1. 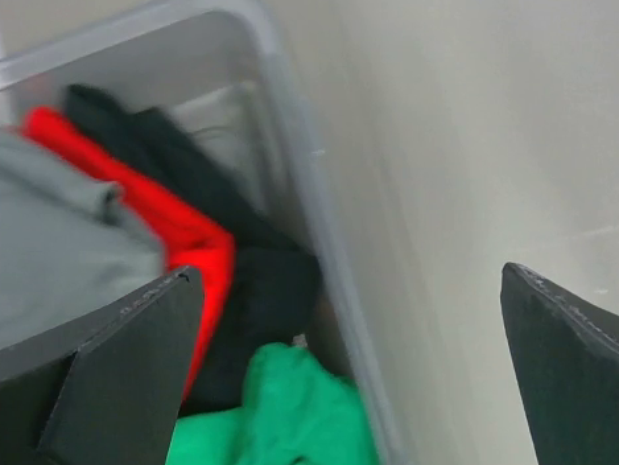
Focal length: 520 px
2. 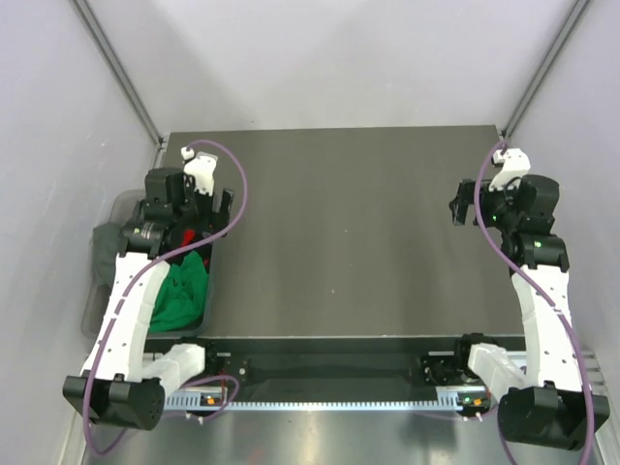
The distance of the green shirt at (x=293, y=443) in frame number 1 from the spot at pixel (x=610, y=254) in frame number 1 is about 0.248 m.
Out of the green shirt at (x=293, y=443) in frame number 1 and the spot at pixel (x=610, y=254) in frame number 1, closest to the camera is the green shirt at (x=293, y=443) in frame number 1.
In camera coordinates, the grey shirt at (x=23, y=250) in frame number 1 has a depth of 0.308 m.
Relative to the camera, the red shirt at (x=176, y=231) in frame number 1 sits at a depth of 0.301 m.
